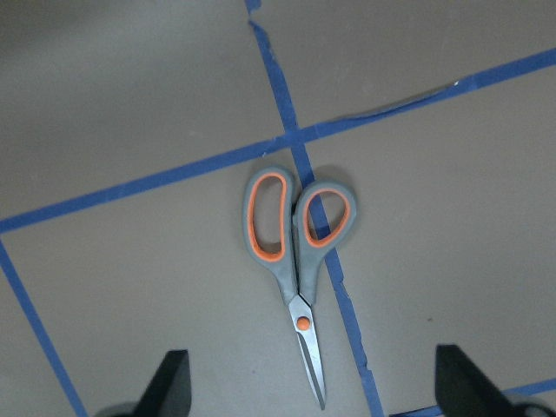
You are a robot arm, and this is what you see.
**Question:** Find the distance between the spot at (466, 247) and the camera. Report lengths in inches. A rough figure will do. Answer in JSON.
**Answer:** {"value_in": 11}

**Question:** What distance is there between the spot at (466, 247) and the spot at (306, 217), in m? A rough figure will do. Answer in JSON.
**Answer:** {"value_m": 0.11}

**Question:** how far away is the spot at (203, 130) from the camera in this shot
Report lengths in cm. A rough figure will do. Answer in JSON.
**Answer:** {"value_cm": 27}

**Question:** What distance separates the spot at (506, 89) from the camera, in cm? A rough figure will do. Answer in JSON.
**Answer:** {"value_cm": 25}

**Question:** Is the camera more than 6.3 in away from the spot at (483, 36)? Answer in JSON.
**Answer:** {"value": true}

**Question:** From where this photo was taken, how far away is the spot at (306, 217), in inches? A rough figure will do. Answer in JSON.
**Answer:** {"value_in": 11}

